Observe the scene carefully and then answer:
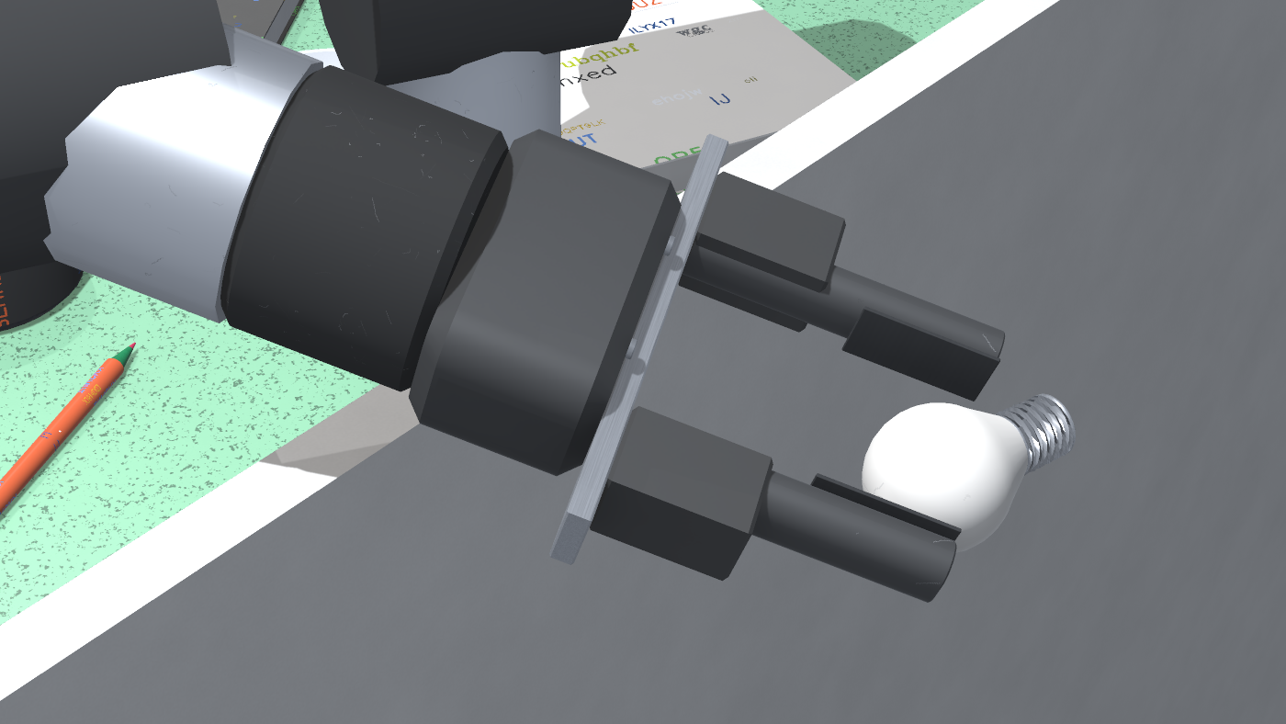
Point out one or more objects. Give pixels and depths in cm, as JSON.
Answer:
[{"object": "bulb", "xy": [965, 460], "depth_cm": 51.7}]

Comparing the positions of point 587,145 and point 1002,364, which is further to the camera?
point 587,145

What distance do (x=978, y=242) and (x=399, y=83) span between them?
216 mm

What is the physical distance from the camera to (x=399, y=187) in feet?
1.653

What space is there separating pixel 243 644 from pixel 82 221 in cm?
11.5

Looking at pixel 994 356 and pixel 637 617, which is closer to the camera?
pixel 994 356

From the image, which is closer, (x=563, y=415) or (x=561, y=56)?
(x=563, y=415)

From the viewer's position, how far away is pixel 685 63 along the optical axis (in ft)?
3.389

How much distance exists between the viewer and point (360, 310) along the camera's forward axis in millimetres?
507

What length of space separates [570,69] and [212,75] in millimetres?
529

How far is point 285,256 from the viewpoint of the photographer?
504 millimetres

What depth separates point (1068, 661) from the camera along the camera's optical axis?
42.08 inches

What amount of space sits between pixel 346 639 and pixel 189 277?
0.122 m

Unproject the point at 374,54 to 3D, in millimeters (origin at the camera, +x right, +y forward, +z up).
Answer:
(-94, 775, 107)

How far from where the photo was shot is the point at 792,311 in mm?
558

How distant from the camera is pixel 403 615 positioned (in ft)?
1.983

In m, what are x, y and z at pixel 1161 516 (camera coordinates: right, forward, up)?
(0.256, 1.097, -0.076)

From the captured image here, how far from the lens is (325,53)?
1021 millimetres
